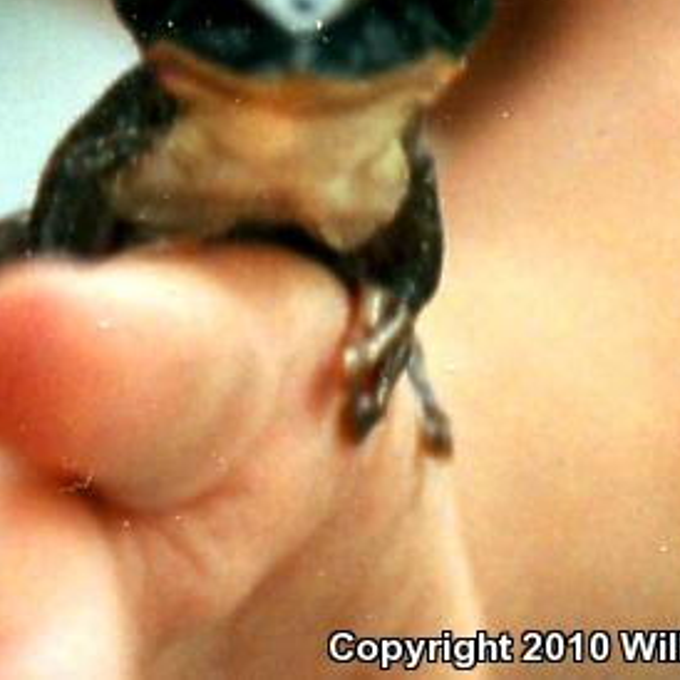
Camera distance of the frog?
~16.6 cm
